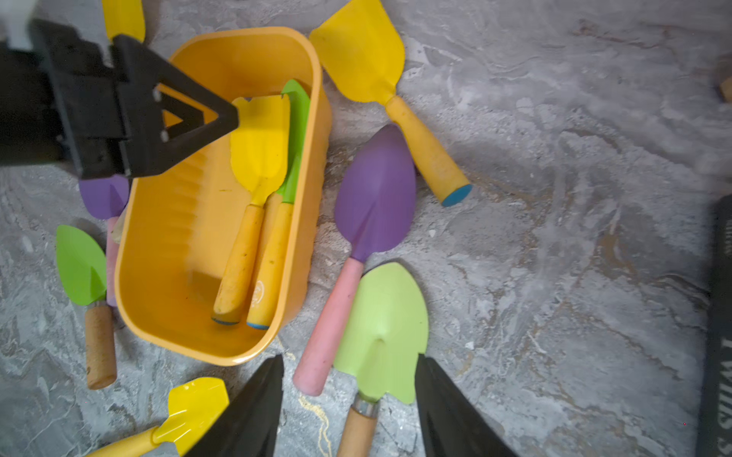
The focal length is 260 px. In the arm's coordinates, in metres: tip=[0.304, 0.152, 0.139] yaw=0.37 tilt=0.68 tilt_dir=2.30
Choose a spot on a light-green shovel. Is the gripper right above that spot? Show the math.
Light-green shovel: at (382, 328)
Where the gripper would land: (393, 316)
Gap right in the picture ~ -0.009 m
Gap up in the picture ~ -0.010 m
Picture right, in the arm's axes = (cos(yaw), sin(yaw)) = (cos(0.37), sin(0.37)) = (0.932, 0.362)
Picture up, in the arm's axes = (-sin(yaw), cos(yaw)) = (-0.362, 0.932)
Move = gap right * picture right + gap up * picture up = -0.009 * (0.932, 0.362) + (-0.010) * (-0.362, 0.932) = (-0.005, -0.013) m
Goal = tip + move = (0.304, 0.152) + (-0.005, -0.013) = (0.299, 0.139) m
Length of the move = sqrt((-0.005)**2 + (-0.013)**2) = 0.014 m
Lined up (within 0.02 m)? 0.014 < 0.02, so yes
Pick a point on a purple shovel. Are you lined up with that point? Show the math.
Purple shovel: at (376, 189)
Where the gripper would land: (393, 316)
Gap right in the picture ~ -0.011 m
Gap up in the picture ~ 0.101 m
Picture right, in the arm's axes = (cos(yaw), sin(yaw)) = (cos(0.37), sin(0.37)) = (0.932, 0.362)
Picture up, in the arm's axes = (-sin(yaw), cos(yaw)) = (-0.362, 0.932)
Move = gap right * picture right + gap up * picture up = -0.011 * (0.932, 0.362) + 0.101 * (-0.362, 0.932) = (-0.047, 0.090) m
Goal = tip + move = (0.304, 0.152) + (-0.047, 0.090) = (0.257, 0.242) m
Length of the move = sqrt((-0.047)**2 + 0.090**2) = 0.102 m
Lined up (within 0.02 m)? 0.102 >= 0.02, so no
